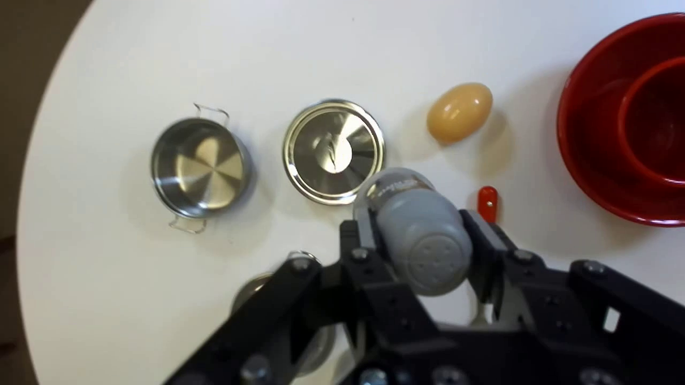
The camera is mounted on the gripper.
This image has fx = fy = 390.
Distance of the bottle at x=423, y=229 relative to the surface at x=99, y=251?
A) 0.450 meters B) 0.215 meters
A)
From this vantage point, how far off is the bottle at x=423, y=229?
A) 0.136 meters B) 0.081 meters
A)
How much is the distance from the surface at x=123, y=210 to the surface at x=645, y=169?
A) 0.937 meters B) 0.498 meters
B)
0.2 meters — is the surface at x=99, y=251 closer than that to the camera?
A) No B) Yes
A)
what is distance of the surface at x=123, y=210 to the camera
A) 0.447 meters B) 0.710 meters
A)
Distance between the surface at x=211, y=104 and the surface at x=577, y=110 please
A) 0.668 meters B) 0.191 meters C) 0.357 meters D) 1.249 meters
C)
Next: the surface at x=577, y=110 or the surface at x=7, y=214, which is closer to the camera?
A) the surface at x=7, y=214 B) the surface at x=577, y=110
B)
